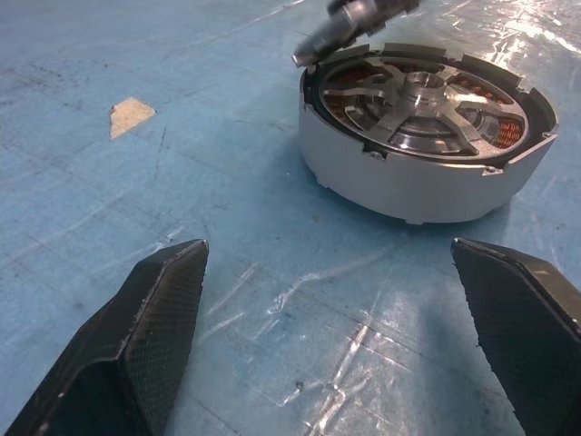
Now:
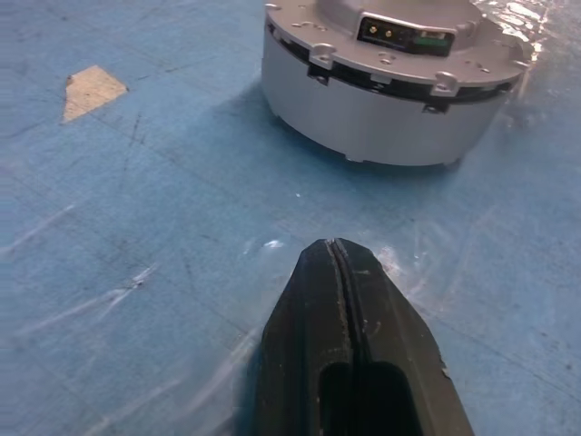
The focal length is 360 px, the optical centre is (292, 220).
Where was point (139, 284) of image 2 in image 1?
[171, 239]
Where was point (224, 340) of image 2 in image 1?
[232, 270]
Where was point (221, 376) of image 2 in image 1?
[230, 291]
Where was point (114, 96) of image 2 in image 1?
[146, 117]
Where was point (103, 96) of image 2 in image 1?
[138, 118]
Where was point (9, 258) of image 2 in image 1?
[82, 228]
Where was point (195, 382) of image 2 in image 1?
[212, 295]
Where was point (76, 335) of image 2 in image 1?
[130, 272]
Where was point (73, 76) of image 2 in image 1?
[115, 106]
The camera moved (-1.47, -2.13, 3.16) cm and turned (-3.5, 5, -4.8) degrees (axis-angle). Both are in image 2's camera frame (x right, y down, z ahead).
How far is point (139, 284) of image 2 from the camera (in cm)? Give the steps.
Same point in image 1: (171, 239)
Lens distortion: small
Corrected for the turn = (171, 239) rotated by (3.5, -5, 4.8) degrees = (135, 205)
Disparity in y = 205 - 284 = -79 px
Pixels from centre = 205 - 220 = -15 px
Depth = (focal length · move down - pixels from centre · move ahead) / disparity = (360 · (-2.13) - (-15) · 3.16) / (-79) = (-766.8 - (-47.4)) / (-79) = -719.4 / (-79) = 9.1 cm
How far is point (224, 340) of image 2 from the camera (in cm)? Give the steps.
Same point in image 1: (232, 270)
Lens distortion: small
Corrected for the turn = (232, 270) rotated by (3.5, -5, 4.8) degrees = (197, 242)
Disparity in y = 242 - 340 = -98 px
Pixels from centre = 242 - 220 = 22 px
Depth = (focal length · move down - pixels from centre · move ahead) / disparity = (360 · (-2.13) - 22 · 3.16) / (-98) = (-766.8 - 69.52) / (-98) = -836.32 / (-98) = 8.5 cm
